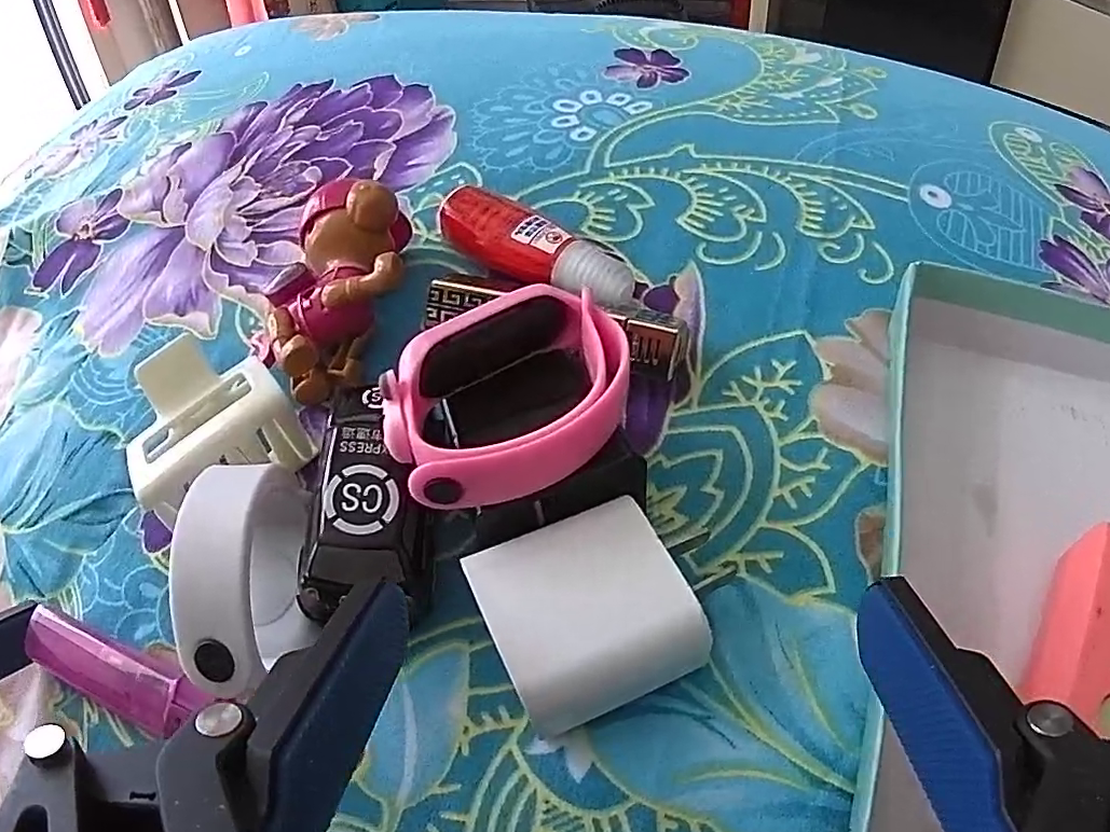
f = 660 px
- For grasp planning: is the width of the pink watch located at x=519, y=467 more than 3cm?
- yes
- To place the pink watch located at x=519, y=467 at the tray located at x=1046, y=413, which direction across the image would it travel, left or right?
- right
